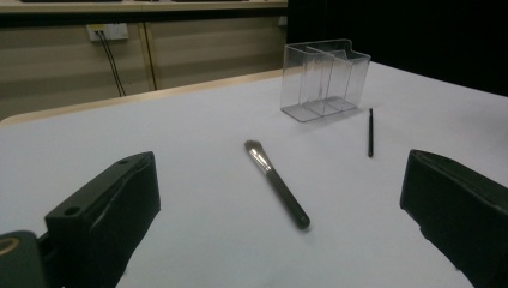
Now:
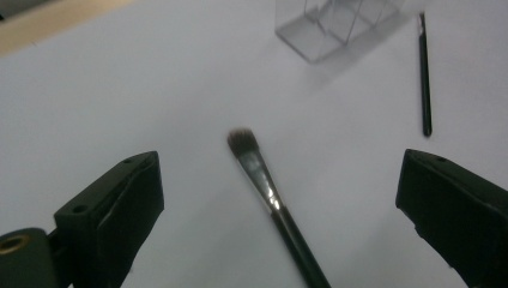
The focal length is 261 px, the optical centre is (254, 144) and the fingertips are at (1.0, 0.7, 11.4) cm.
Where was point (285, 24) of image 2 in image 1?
[287, 106]
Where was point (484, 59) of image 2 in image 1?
[409, 130]
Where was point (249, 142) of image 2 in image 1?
[257, 144]
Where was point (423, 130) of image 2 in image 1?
[369, 155]
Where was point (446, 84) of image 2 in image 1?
[385, 138]
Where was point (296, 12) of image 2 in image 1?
[294, 102]
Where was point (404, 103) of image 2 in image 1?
[357, 144]
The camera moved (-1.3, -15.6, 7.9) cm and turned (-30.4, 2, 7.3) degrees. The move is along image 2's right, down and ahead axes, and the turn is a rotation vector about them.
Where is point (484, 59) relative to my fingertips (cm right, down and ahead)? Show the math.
In image 1: (409, 130)
Lens distortion: small
Corrected for the turn = (409, 130) rotated by (30.4, -2, -7.3) degrees = (415, -52)
Parallax in y = -52 − 59 = -111 px
Pixels from centre = -52 − 144 = -196 px
Depth = (focal length × move down − pixels from centre × move ahead) ÷ parallax = (261 × (-15.6) − (-196) × 7.9) ÷ (-111) = (-4071.6 − (-1548.4)) ÷ (-111) = -2523.2 ÷ (-111) = 22.7 cm
Right of the camera ≈ 20.2 cm
Down from the camera ≈ -7.5 cm
Offset = (right, down, depth) − fingertips = (20.2, -7.5, 22.7) − (1.0, 0.7, 11.4) = (19.2, -8.2, 11.3) cm
Between the fingers? no
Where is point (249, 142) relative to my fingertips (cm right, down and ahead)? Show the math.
In image 1: (257, 144)
Lens distortion: small
Corrected for the turn = (257, 144) rotated by (30.4, -2, -7.3) degrees = (237, -9)
Parallax in y = -9 − 142 = -151 px
Pixels from centre = -9 − 144 = -153 px
Depth = (focal length × move down − pixels from centre × move ahead) ÷ parallax = (261 × (-15.6) − (-153) × 7.9) ÷ (-151) = (-4071.6 − (-1208.7)) ÷ (-151) = -2862.9 ÷ (-151) = 19.0 cm
Right of the camera = (x − centre x) × depth ÷ focal length = (249 − 254) × 19.0 ÷ 261 = -0.4 cm
Down from the camera = (y − centre y) × depth ÷ focal length = (142 − 144) × 19.0 ÷ 261 = -0.1 cm
Offset = (right, down, depth) − fingertips = (-0.4, -0.1, 19.0) − (1.0, 0.7, 11.4) = (-1.4, -0.8, 7.6) cm
Between the fingers? no
